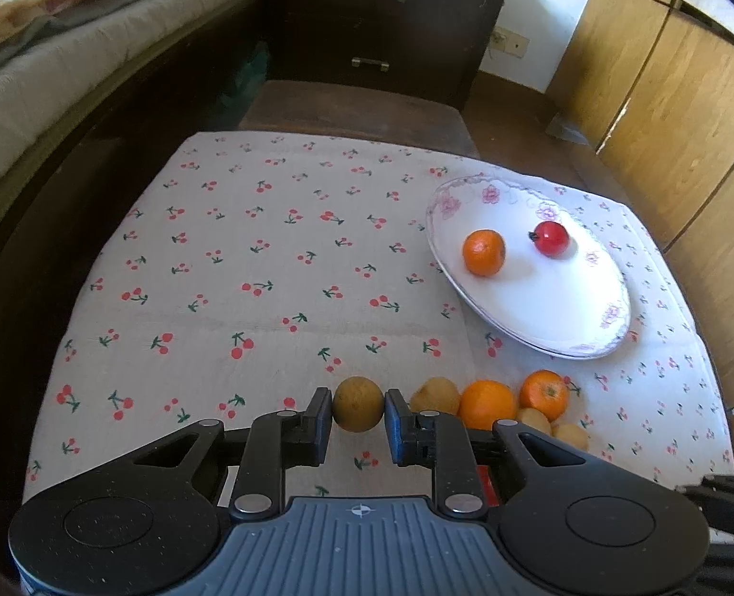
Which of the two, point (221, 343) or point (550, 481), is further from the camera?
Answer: point (221, 343)
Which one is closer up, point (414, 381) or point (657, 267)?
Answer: point (414, 381)
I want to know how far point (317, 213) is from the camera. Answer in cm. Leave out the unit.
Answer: 27.9
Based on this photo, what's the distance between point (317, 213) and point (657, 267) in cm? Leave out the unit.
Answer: 41.4
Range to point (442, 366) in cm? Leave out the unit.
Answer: 21.5
